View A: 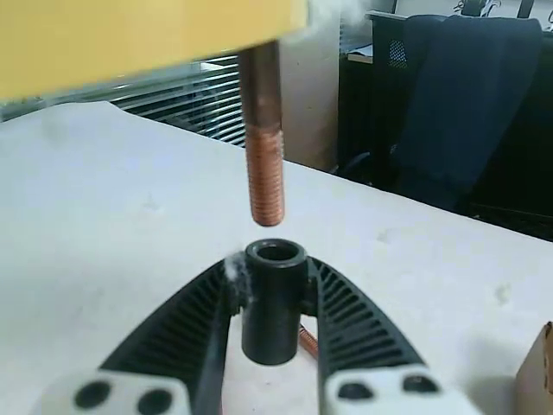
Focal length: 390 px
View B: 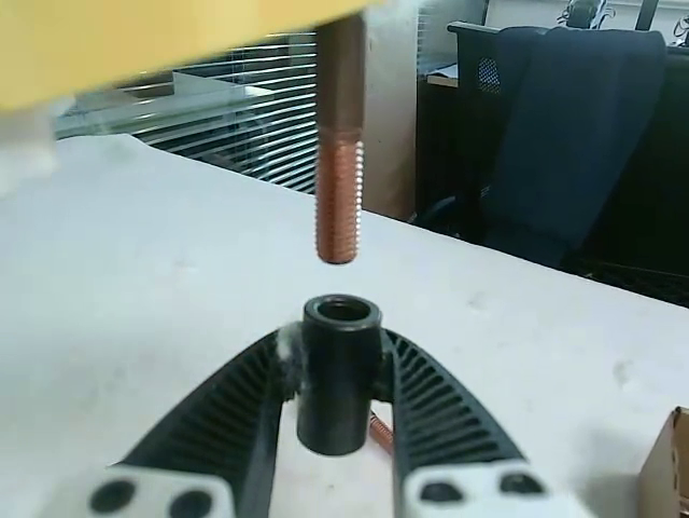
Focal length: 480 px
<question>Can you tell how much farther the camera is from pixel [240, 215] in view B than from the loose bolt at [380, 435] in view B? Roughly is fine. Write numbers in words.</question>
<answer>two hundred thirty-nine millimetres</answer>
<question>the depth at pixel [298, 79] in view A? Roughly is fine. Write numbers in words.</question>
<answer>one thousand three hundred eleven millimetres</answer>
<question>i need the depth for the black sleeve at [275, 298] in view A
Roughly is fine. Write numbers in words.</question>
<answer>one hundred sixteen millimetres</answer>
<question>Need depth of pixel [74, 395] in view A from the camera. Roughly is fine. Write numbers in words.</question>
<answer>seventy-one millimetres</answer>
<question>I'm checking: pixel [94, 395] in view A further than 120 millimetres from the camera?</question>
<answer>no</answer>
